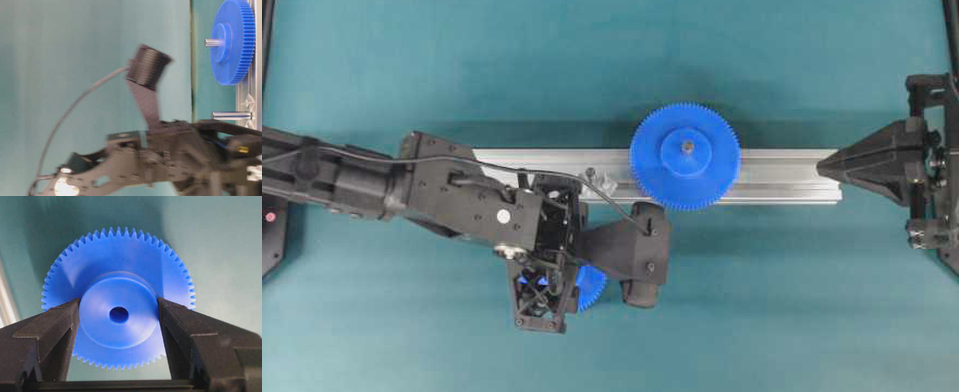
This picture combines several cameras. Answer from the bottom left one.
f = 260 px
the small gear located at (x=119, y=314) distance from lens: 16.2 cm.
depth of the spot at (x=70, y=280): 16.3 cm.
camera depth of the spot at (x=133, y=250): 15.9 cm.
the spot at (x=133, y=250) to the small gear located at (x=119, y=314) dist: 4.1 cm.
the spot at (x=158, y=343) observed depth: 16.8 cm.
